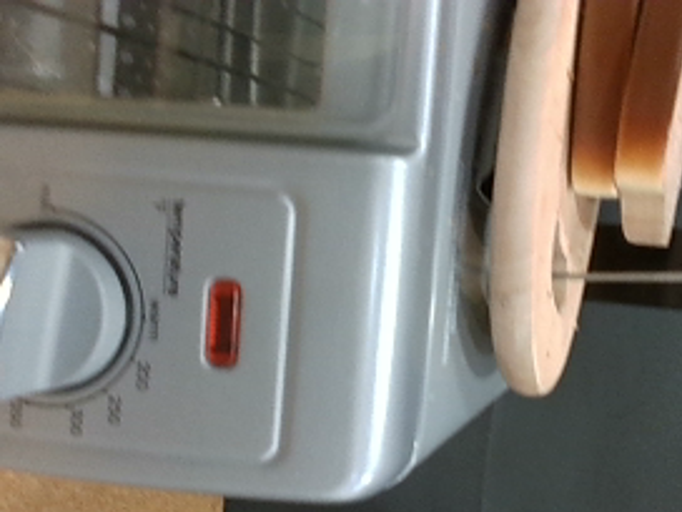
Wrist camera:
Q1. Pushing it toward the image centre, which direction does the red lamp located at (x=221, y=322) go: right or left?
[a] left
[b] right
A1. b

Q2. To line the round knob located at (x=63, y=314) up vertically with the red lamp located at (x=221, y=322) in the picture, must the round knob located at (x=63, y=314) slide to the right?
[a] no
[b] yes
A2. b

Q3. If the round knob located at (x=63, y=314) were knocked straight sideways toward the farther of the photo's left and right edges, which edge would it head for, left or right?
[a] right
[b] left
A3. a

